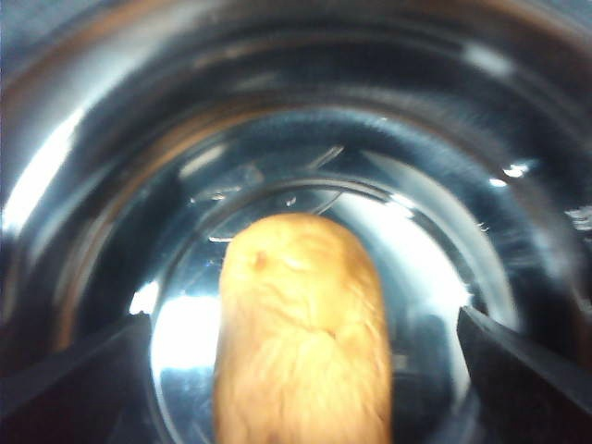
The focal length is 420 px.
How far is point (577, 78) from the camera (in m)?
0.099
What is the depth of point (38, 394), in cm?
7.6
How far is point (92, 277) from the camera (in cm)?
14.6
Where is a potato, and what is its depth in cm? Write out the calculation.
Pixel: (305, 375)
Edge pixels: (221, 328), (386, 328)
Apparent size = 386 − 221 = 165 px
Actual size ≈ 4.3 cm
Distance = focal length × actual size / apparent size = 420 × 4.3 / 165 = 10.9 cm
